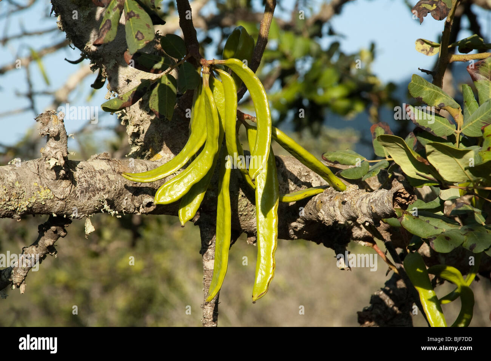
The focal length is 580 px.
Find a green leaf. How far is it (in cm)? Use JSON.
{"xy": [406, 159], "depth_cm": 44.9}
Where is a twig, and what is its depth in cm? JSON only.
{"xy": [396, 263], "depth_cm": 54.5}
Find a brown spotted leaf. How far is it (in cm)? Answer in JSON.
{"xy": [425, 223], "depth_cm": 43.4}
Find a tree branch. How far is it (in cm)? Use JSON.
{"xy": [209, 272], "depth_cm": 51.3}
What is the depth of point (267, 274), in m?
0.455
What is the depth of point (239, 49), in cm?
48.6
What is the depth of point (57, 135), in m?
0.439
